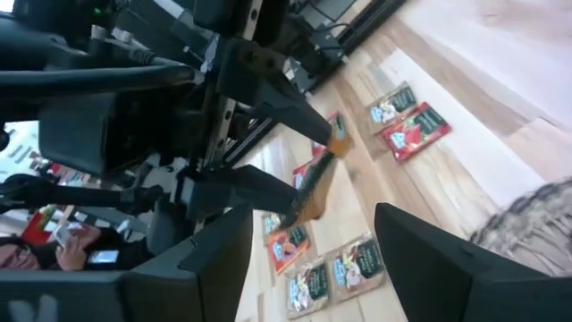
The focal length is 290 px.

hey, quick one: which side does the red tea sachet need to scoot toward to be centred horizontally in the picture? left
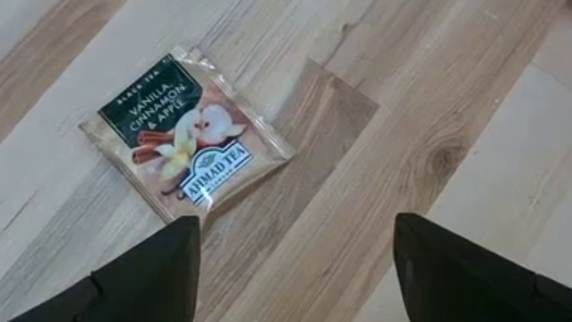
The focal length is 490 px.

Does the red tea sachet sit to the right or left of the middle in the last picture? left
